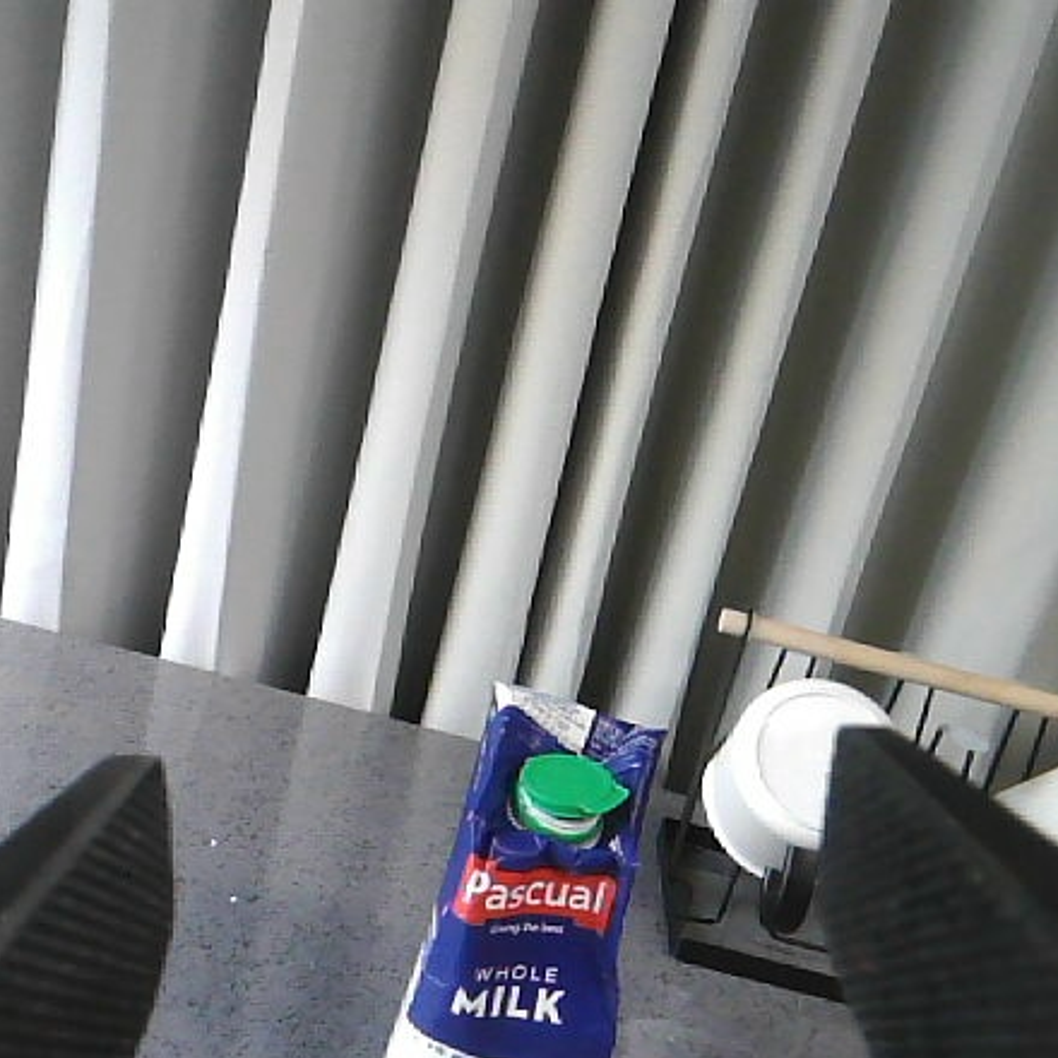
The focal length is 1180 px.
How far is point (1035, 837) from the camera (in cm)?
8.9
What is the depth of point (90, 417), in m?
0.786
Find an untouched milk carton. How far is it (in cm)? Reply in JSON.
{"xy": [501, 1047], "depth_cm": 37.3}
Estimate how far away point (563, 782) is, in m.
0.381
